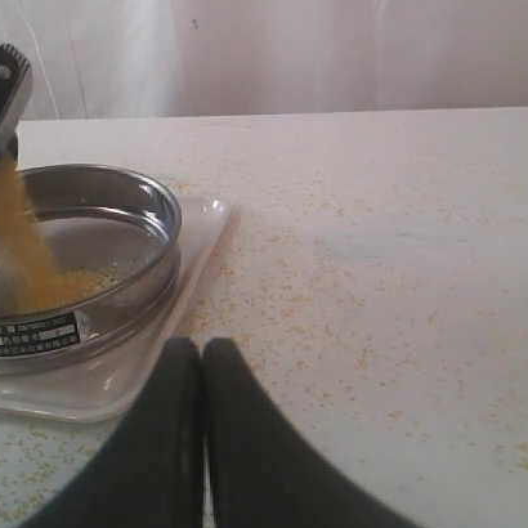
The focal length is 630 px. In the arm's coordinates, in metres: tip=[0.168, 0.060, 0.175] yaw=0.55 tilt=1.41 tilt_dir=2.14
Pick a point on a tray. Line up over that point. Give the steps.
Tray: at (99, 388)
Where the gripper would land: below the image
Error right in the image ≈ -0.070 m
Error up in the image ≈ 0.191 m
Image right, in the arm's axes = (cos(yaw), sin(yaw)) = (cos(0.55), sin(0.55)) = (0.853, 0.523)
Image up, in the arm's axes = (-sin(yaw), cos(yaw)) = (-0.523, 0.853)
Move = error right · image right + error up · image up = -0.070 · (0.853, 0.523) + 0.191 · (-0.523, 0.853) = (-0.160, 0.126) m
Target = tip + move = (0.168, 0.060) + (-0.160, 0.126) = (0.008, 0.186) m
Length of the move = √((-0.160)² + 0.126²) = 0.204 m
Lined up to begin with (within 0.02 m)? 0.204 ≥ 0.02, so no
